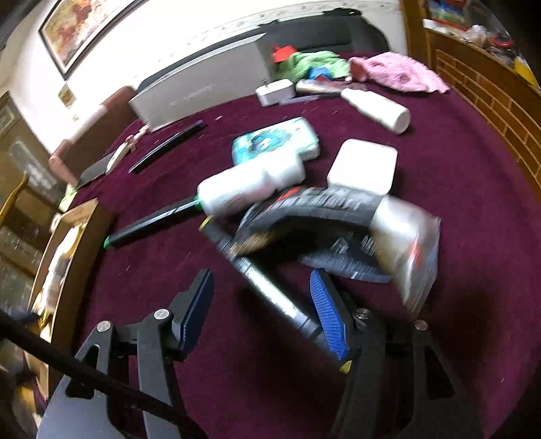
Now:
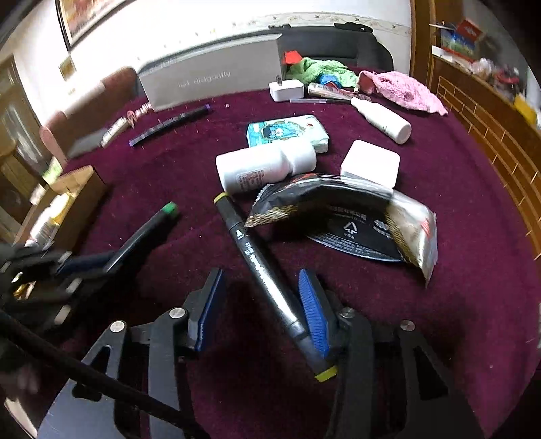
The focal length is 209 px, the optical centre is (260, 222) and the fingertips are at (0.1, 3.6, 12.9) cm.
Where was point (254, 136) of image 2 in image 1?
[240, 152]
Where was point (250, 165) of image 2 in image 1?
[232, 188]
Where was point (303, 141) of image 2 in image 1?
[288, 151]
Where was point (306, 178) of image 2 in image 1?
[290, 195]
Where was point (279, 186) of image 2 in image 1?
[264, 206]
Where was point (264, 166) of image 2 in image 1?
[246, 187]
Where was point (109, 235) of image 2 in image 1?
[117, 266]
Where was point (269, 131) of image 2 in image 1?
[255, 144]
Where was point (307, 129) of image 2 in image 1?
[294, 136]
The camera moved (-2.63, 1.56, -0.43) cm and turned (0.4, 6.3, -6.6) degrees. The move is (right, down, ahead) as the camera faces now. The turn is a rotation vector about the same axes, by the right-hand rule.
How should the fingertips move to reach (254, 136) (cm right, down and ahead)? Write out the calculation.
Match in image 1: (240, 152)
Lens distortion: small
Without the rotation = (240, 152) rotated by (-0.4, -6.3, 6.6) degrees = (225, 149)
Disparity in x = 225 - 254 = -29 px
Pixels from centre = 225 - 260 = -35 px
Depth = (focal length * move right - pixels from centre * move ahead) / disparity = (209 * (-2.63) - (-35) * (-0.43)) / (-29) = (-549.67 - 15.05) / (-29) = -564.72 / (-29) = 19.5 cm
Right of the camera ≈ -0.6 cm
Down from the camera ≈ -8.5 cm
From the fingertips = (right, down, depth) - fingertips = (-0.6, -8.5, 19.5) - (0.1, 3.6, 12.9) = (-0.7, -12.1, 6.6) cm
If I closed now, would that point be between the fingertips? no
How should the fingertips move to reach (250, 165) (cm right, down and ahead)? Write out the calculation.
Match in image 1: (232, 188)
Lens distortion: small
Without the rotation = (232, 188) rotated by (-0.4, -6.3, 6.6) degrees = (212, 184)
Disparity in x = 212 - 250 = -38 px
Pixels from centre = 212 - 260 = -48 px
Depth = (focal length * move right - pixels from centre * move ahead) / disparity = (209 * (-2.63) - (-48) * (-0.43)) / (-38) = (-549.67 - 20.64) / (-38) = -570.31 / (-38) = 15.0 cm
Right of the camera = (x - centre x) * depth / focal length = (250 - 260) * 15.0 / 209 = -0.7 cm
Down from the camera = (y - centre y) * depth / focal length = (165 - 222) * 15.0 / 209 = -4.1 cm
From the fingertips = (right, down, depth) - fingertips = (-0.7, -4.1, 15.0) - (0.1, 3.6, 12.9) = (-0.8, -7.7, 2.1) cm
If I closed now, would that point be between the fingertips? no
